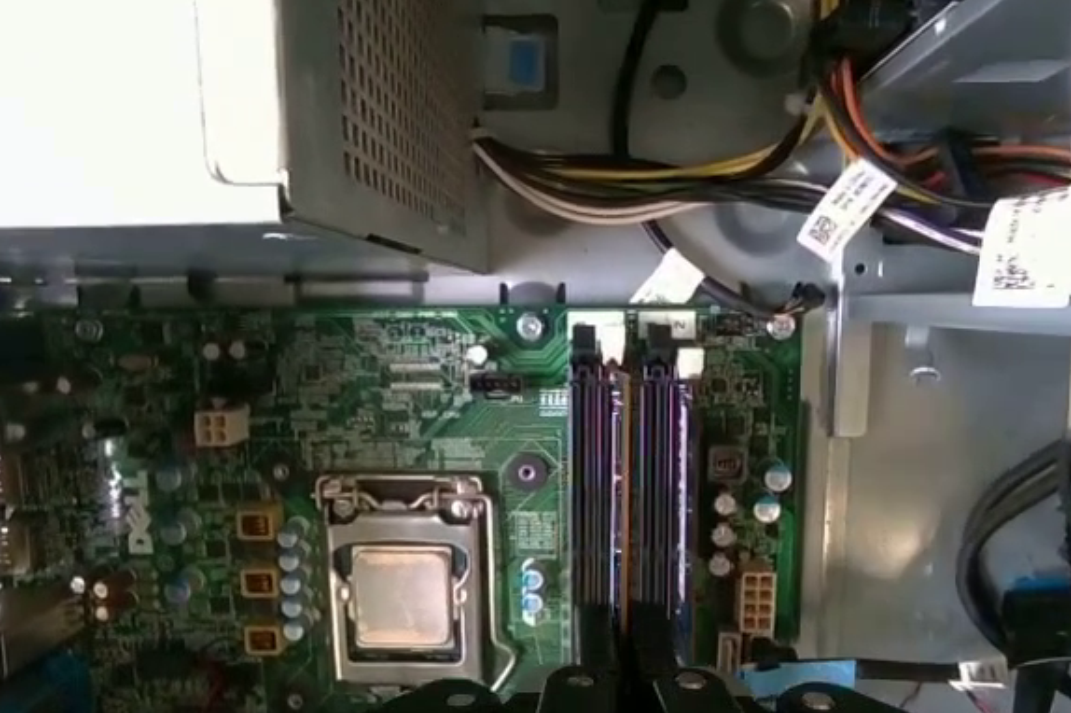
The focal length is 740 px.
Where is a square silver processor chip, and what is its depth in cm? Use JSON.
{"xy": [402, 583], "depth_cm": 22.2}
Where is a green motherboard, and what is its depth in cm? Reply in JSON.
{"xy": [303, 512], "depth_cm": 22.3}
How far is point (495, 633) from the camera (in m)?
0.226
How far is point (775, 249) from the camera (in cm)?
22.0
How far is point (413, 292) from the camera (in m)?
0.220
